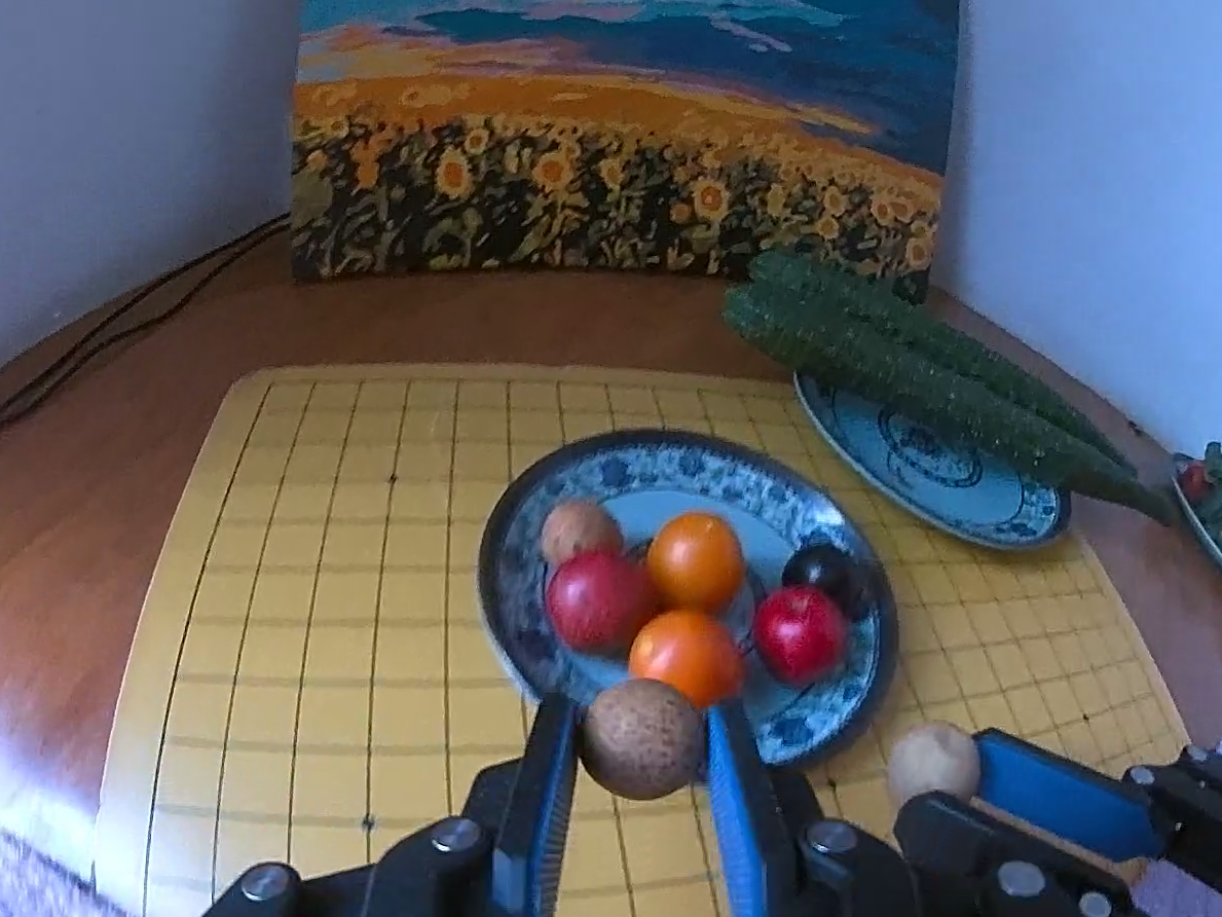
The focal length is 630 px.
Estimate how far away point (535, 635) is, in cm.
19.3
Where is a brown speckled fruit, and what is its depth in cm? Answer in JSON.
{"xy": [641, 738], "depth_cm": 10.9}
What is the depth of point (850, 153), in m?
0.386
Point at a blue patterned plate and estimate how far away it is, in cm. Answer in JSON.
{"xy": [821, 731], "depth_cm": 18.7}
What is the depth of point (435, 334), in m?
0.309
